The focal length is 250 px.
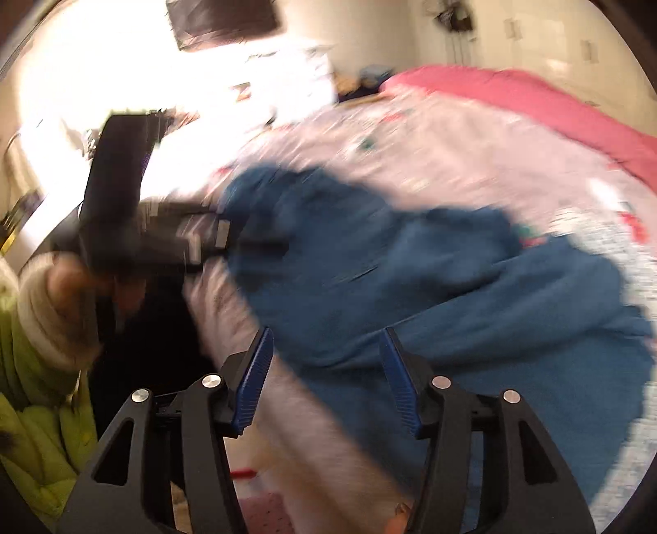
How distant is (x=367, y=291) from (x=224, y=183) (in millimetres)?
330

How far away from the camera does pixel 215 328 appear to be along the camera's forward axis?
233 millimetres

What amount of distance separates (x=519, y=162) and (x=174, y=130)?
148.2cm

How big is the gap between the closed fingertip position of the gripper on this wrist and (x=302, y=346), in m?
0.049

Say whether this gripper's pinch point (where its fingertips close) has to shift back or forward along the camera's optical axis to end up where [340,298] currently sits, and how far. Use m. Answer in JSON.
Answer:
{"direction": "forward", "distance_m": 0.056}

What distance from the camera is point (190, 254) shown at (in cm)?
12.5

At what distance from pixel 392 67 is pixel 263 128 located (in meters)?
1.606

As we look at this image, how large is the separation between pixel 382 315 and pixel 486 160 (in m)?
0.337

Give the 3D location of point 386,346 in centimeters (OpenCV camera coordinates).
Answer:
(2.6, 3.3, 10.4)

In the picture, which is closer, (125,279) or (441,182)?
(125,279)

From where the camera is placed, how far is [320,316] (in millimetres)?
180

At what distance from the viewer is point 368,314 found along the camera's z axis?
0.556 feet

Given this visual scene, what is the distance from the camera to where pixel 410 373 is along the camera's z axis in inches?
3.17

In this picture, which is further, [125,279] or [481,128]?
[481,128]

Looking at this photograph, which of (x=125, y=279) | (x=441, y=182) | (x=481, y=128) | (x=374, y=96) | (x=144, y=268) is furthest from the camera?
(x=374, y=96)

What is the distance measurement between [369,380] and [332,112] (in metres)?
0.742

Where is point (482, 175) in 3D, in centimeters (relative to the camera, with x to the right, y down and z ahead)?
(21.7, -13.2, 28.2)

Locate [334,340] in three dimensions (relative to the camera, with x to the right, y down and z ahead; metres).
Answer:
(0.006, 0.047, 0.165)

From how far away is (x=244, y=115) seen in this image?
3.847ft

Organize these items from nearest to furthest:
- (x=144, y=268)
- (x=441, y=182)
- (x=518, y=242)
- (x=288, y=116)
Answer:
(x=144, y=268), (x=518, y=242), (x=441, y=182), (x=288, y=116)

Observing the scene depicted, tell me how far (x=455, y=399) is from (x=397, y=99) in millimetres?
953

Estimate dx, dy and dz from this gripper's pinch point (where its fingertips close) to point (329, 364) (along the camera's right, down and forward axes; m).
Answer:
(0.001, 0.025, 0.028)

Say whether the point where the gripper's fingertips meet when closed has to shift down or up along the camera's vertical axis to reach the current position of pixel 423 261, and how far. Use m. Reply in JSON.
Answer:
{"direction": "up", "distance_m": 0.043}

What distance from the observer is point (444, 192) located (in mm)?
280

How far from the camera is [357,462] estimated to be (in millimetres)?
123

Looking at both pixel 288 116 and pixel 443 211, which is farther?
pixel 288 116

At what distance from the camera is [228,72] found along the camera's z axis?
3.793ft
